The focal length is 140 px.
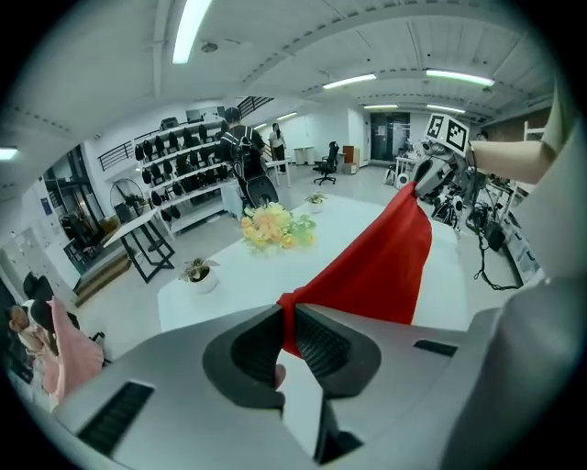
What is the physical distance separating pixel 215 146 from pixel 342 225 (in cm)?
292.1

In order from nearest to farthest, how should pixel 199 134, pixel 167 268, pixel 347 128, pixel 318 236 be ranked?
pixel 318 236, pixel 167 268, pixel 199 134, pixel 347 128

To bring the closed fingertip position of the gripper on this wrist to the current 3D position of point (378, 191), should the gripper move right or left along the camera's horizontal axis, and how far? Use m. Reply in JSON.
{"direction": "right", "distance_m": 2.124}

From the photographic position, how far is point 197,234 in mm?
2254

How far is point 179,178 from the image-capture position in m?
1.949

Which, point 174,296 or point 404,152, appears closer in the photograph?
point 174,296

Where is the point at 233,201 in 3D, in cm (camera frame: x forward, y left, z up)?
(208.7, 91.0, 53.9)

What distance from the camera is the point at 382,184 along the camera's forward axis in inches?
127.37

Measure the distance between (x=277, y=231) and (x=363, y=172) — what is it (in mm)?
5408

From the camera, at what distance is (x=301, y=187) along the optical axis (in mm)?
3719

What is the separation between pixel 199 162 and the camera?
217.4 centimetres

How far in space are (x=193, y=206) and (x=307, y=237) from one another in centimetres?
374.1

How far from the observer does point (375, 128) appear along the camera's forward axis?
472.0 centimetres

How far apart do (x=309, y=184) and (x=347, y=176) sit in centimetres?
137.3

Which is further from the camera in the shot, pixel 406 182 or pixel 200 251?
pixel 406 182

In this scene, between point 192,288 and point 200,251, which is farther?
point 200,251

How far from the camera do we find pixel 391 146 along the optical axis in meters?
4.660

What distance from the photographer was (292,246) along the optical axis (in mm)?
372

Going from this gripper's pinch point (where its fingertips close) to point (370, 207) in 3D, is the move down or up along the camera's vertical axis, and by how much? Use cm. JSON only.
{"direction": "up", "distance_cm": 16.8}

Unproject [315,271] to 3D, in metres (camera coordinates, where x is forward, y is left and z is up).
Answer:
(0.305, -0.058, -0.082)

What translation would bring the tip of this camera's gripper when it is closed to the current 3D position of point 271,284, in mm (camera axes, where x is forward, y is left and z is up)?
(180, 48, -54)

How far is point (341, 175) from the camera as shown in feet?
13.955

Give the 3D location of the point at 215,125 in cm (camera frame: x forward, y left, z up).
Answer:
(203.4, 143.9, 210.9)

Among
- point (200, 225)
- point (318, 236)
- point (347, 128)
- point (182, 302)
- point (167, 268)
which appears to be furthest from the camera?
point (347, 128)

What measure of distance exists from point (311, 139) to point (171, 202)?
544.7 centimetres

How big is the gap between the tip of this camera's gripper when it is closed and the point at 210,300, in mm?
256

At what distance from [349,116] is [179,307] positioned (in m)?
6.101
